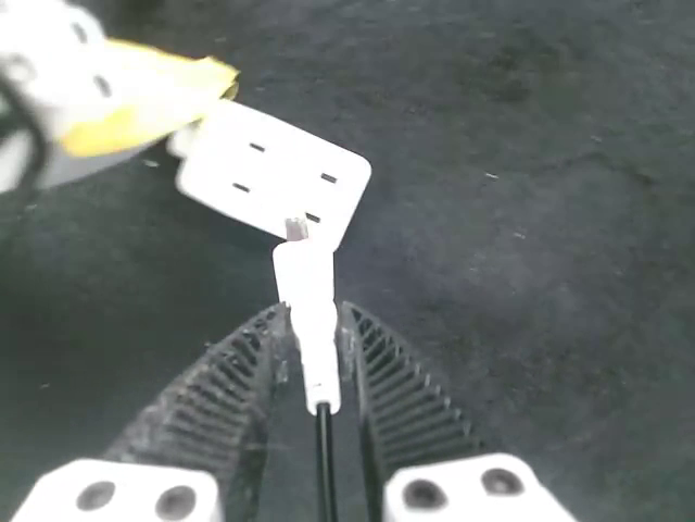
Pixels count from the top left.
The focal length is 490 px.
### Tell me the depth offset from the white plug seen at x=305, y=281 to the surface at x=554, y=81.
2.3 cm

### Tell me the depth offset from the surface at x=316, y=318 to the surface at x=20, y=241.
3.4 cm

### Tell me the depth offset from the surface at x=279, y=336 to the surface at x=607, y=248.
4.6 cm

### Distance from the outlet block seen at x=272, y=169 to the surface at x=353, y=269?
4.2 cm

